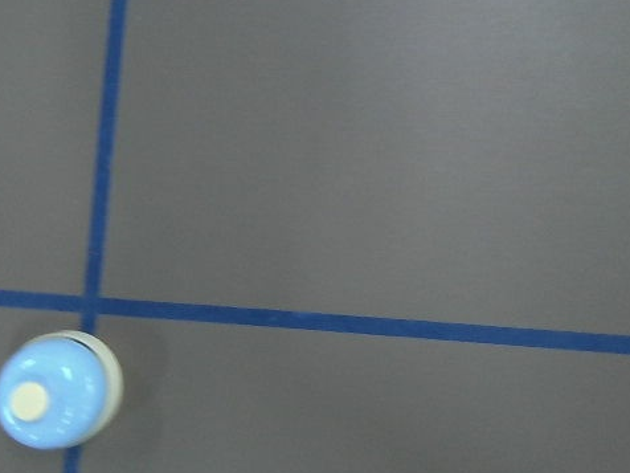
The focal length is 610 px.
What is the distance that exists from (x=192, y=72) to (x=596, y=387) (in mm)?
289

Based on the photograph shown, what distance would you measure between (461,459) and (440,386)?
0.136 ft

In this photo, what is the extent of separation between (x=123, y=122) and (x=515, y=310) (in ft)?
0.822

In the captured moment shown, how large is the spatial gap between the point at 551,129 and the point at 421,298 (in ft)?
0.392

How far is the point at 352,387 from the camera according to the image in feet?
1.139

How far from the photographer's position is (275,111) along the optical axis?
1.161ft

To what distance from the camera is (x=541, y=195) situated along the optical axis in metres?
0.343

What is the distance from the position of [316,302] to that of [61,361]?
142 millimetres

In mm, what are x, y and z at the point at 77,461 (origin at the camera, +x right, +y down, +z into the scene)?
(-139, 131, 356)

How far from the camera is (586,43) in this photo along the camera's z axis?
344 millimetres

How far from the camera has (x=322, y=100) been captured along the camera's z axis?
13.87 inches

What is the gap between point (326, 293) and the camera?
1.147ft

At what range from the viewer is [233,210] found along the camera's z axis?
0.354 m

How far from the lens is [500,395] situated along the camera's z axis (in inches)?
13.47

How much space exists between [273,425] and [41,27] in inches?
10.80

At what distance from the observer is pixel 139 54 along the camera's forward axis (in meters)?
0.360

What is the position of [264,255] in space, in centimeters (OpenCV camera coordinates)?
(-2.9, 1.1, 35.2)

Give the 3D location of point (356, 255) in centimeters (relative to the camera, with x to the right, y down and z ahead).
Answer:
(2.4, 1.1, 34.9)
